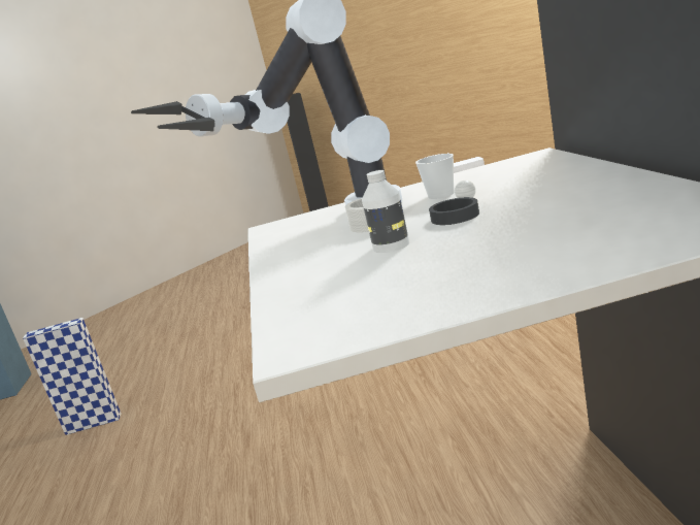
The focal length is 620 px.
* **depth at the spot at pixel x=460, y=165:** 2.60 meters
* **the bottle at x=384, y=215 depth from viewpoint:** 1.06 meters
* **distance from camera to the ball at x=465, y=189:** 1.25 meters
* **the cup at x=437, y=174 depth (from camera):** 1.32 meters
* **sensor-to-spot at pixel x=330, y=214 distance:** 1.44 meters
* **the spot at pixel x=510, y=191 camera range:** 1.27 meters
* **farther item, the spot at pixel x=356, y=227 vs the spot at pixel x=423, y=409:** The spot at pixel x=423, y=409
